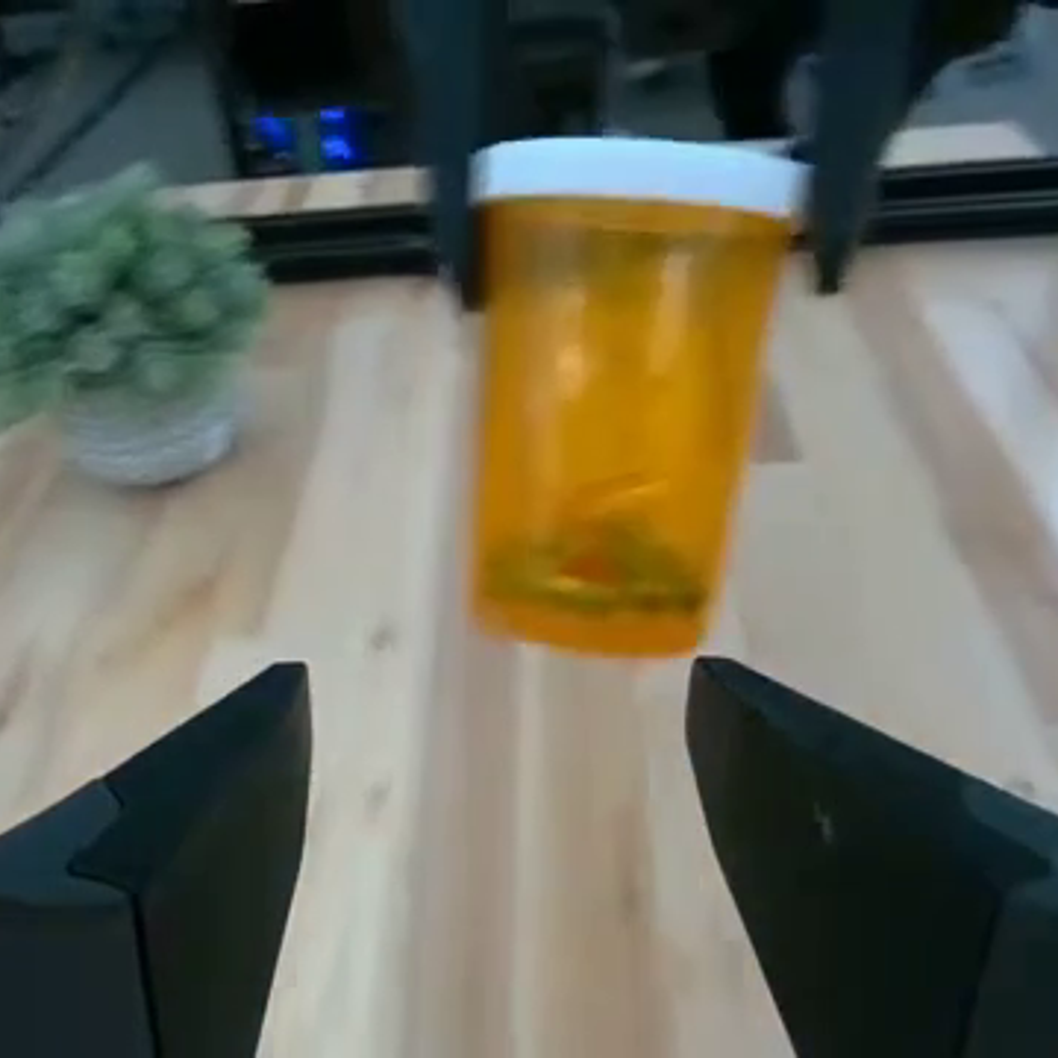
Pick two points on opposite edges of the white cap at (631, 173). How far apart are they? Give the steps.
Actual size ~ 4.3 cm
Opposite edges: (474, 165), (802, 183)
Apparent size = sqrt((802 - 474)**2 + (183 - 165)**2) = 328 px
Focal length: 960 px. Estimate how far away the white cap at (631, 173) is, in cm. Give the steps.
Distance from the camera = focal length * actual size / apparent size = 960 * 4.3 / 328 = 12.6 cm
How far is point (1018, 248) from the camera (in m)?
0.581
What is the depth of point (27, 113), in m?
3.901
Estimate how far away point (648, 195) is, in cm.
11.8
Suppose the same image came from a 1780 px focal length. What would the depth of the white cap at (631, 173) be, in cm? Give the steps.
Distance from the camera = focal length * actual size / apparent size = 1780 * 4.3 / 328 = 23.3 cm
